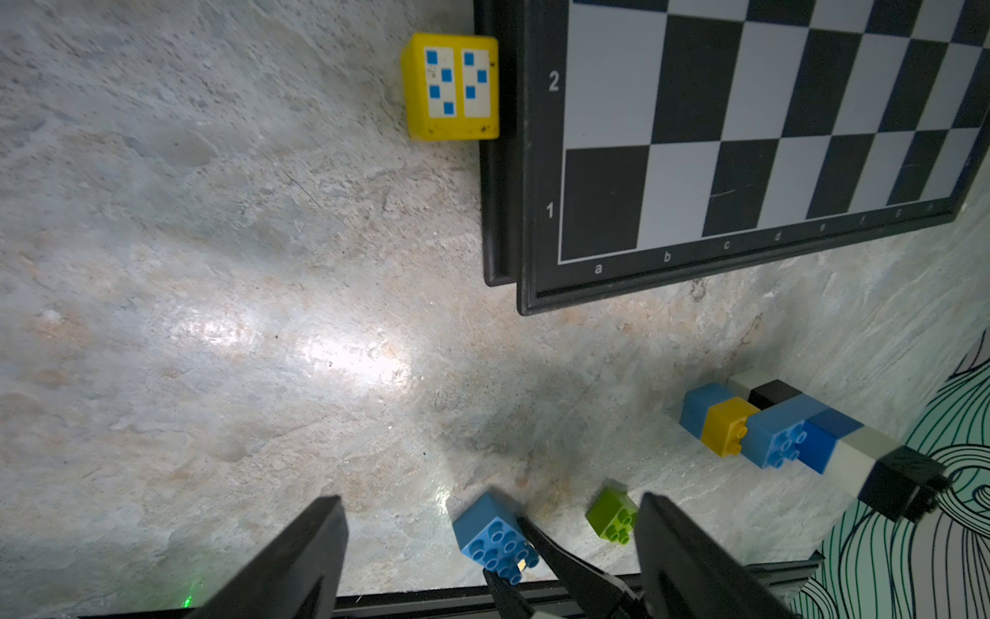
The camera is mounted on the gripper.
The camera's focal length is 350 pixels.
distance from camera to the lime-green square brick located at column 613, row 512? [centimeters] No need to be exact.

Roughly 27 centimeters.

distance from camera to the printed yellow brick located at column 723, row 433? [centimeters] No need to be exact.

Roughly 26 centimeters.

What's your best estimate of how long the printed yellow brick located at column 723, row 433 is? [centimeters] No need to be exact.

Roughly 4 centimeters.

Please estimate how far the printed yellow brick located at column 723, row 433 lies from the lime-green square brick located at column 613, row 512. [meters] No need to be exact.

Roughly 0.10 meters.

